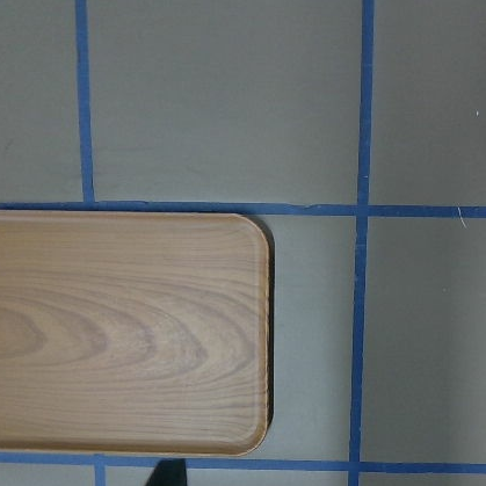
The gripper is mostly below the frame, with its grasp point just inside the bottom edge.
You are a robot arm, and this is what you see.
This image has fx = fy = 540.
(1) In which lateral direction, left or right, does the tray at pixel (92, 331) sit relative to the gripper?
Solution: Left.
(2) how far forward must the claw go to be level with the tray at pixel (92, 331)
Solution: 32.8cm.
